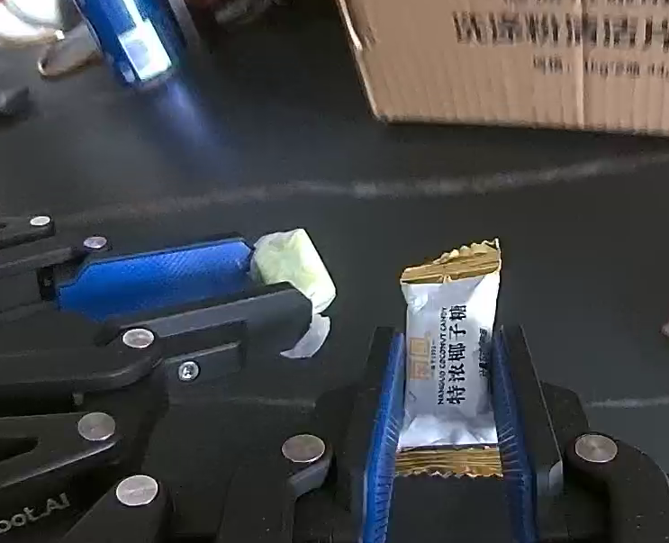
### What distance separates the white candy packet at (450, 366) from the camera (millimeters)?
123 millimeters

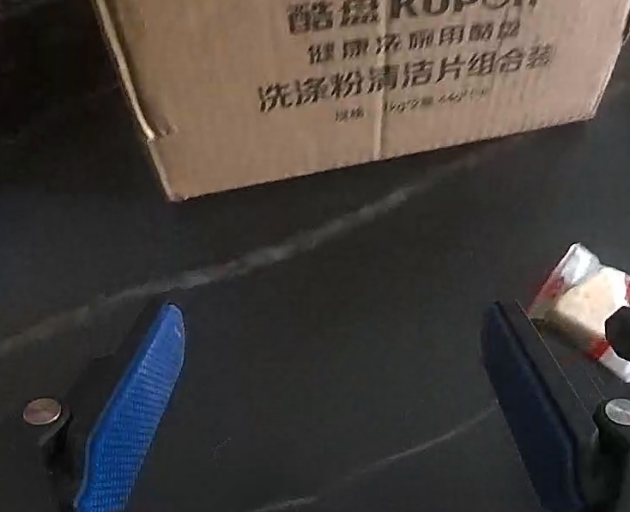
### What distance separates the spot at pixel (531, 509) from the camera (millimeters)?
168 millimeters

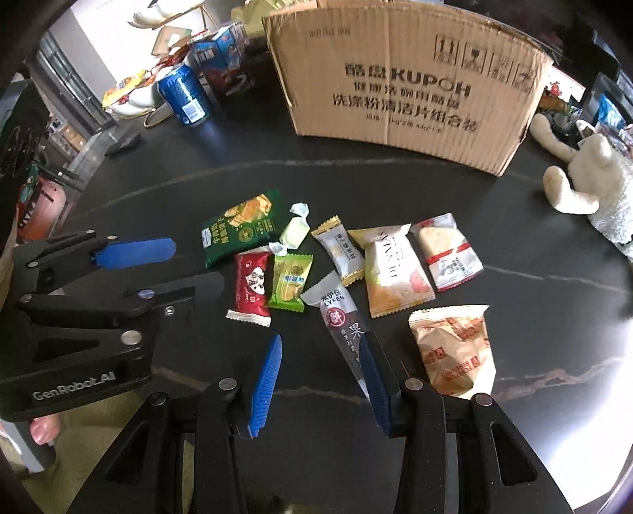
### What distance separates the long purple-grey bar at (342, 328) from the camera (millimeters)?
161 millimeters

